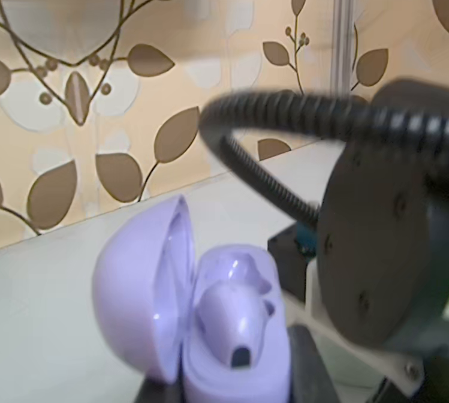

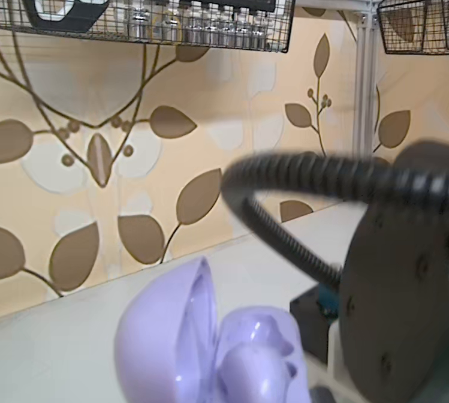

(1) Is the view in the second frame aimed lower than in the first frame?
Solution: no
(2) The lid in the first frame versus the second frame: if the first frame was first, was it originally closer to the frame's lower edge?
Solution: no
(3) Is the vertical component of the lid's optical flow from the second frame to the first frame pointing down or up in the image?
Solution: up
